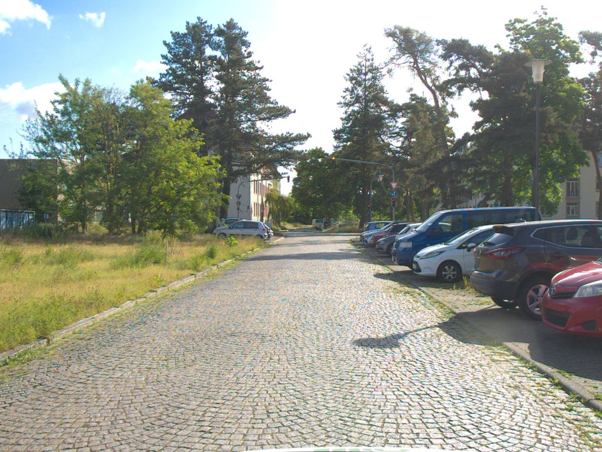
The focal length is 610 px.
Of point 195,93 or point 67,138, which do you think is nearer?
point 67,138

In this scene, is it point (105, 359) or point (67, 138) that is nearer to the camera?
point (105, 359)

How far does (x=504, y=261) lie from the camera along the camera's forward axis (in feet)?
32.6

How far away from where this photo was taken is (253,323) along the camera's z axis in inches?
356

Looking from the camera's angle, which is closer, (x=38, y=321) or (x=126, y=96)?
(x=38, y=321)

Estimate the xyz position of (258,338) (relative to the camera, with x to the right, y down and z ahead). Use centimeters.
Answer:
(-55, 140, 798)

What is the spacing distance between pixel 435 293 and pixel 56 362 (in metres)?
8.62

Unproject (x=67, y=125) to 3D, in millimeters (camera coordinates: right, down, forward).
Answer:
(-15149, -6224, 40196)

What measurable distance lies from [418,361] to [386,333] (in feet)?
5.19

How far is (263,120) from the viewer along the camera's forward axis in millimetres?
63266

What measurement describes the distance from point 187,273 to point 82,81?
86.2ft

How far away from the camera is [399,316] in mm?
9846

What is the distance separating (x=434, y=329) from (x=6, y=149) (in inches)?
1435

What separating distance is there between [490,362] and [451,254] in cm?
974

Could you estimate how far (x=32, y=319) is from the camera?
8.59m

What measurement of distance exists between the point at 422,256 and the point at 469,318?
21.9 ft

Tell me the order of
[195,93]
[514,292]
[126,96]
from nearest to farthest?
[514,292] → [126,96] → [195,93]

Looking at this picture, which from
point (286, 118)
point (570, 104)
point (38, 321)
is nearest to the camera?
point (38, 321)

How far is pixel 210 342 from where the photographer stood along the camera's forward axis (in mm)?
7793

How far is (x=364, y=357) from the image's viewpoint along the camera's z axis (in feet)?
22.5

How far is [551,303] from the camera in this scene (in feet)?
26.6

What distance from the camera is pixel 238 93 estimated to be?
61.7 metres

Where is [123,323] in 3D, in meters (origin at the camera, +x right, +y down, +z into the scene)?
(-2.80, 1.46, 9.72)
